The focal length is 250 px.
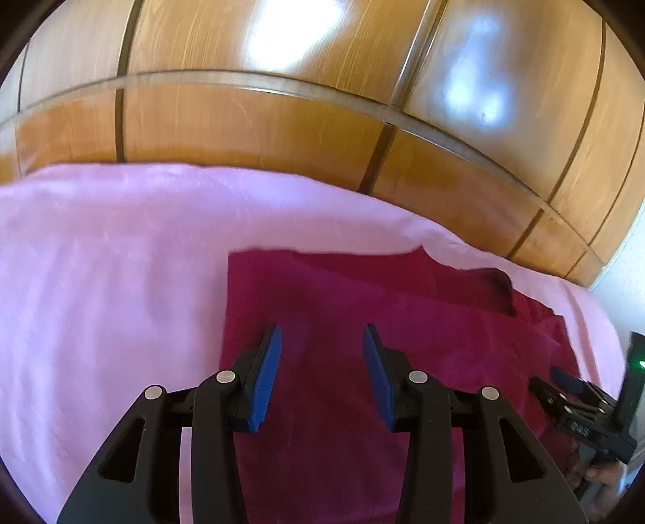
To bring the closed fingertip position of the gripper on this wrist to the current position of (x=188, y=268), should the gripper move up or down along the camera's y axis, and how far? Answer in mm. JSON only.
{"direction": "up", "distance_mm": 34}

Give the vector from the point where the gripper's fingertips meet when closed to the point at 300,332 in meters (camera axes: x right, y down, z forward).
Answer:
(-0.012, 0.002, 0.007)

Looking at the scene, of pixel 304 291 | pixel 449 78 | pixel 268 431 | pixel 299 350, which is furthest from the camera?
pixel 449 78

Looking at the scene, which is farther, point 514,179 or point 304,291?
point 514,179

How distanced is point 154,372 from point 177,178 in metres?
0.23

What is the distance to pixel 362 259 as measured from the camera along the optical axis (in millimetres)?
204

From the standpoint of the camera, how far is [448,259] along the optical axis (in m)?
0.31

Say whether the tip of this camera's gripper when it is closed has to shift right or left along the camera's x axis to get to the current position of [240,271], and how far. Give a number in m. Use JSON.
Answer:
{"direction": "left", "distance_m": 0.054}

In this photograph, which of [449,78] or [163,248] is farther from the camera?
[449,78]

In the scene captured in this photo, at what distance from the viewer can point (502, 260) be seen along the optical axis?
1.219 feet

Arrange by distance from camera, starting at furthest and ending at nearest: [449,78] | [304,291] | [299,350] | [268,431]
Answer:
[449,78], [304,291], [299,350], [268,431]

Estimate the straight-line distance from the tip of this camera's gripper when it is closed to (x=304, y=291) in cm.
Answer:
3.3

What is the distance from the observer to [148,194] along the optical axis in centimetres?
22.2

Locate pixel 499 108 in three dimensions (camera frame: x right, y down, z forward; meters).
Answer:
(0.271, -0.242, 0.245)

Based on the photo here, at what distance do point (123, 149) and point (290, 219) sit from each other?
0.31m

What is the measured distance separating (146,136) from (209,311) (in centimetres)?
30.7

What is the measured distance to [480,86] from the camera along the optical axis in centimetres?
22.8

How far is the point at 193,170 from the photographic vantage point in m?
0.27

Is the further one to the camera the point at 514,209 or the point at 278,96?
the point at 514,209

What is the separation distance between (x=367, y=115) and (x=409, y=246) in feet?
0.59

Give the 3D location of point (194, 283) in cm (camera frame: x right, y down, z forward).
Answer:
(-9.5, 1.2, 17.0)

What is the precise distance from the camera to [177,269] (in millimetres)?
172

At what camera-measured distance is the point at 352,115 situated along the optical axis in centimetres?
27.9

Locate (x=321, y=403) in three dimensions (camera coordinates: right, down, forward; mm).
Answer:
(0, 69, 113)

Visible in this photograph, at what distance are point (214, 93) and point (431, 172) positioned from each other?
331 millimetres

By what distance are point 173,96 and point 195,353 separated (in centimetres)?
32.5

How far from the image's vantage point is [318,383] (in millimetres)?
120
